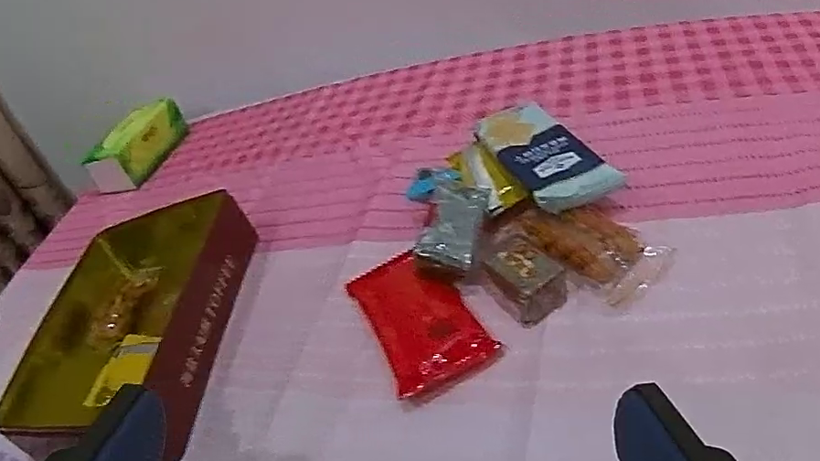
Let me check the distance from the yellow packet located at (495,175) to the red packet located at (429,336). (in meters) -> 0.136 meters
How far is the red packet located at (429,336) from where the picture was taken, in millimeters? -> 314 millimeters
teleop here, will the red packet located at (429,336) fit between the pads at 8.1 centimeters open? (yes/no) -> yes
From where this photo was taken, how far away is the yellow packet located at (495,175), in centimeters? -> 39.2 centimeters
